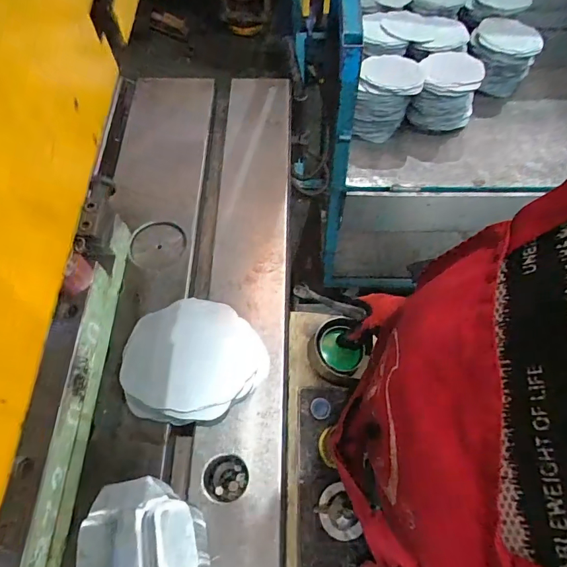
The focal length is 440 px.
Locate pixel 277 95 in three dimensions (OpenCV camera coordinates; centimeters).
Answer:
(-1.0, -34.0, 79.1)

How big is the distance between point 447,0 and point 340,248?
0.76 metres

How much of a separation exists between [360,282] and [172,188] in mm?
957

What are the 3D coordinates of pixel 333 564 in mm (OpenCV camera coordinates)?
(62, 350, 545)

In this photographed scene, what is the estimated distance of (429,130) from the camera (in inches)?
44.32

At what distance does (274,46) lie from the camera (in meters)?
2.47

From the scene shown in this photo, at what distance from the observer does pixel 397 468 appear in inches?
11.17

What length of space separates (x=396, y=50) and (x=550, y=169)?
1.587 feet

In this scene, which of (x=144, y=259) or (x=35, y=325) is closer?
(x=35, y=325)

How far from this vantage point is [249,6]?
2.10 m

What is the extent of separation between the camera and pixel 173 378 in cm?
53.9

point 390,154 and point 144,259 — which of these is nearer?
point 144,259

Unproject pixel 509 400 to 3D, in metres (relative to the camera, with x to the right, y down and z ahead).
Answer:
(0.125, 0.065, 0.242)

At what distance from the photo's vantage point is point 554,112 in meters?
1.11

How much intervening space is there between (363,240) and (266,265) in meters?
0.91

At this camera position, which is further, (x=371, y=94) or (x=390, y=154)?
(x=390, y=154)

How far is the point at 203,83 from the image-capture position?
0.79m

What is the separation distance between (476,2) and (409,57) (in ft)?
0.74

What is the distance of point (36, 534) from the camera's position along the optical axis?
1.437 feet

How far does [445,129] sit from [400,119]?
123mm

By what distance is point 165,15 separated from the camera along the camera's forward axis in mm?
2343

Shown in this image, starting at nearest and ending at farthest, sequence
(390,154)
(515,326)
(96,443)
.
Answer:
1. (515,326)
2. (96,443)
3. (390,154)

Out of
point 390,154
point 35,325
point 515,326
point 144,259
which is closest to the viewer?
point 35,325
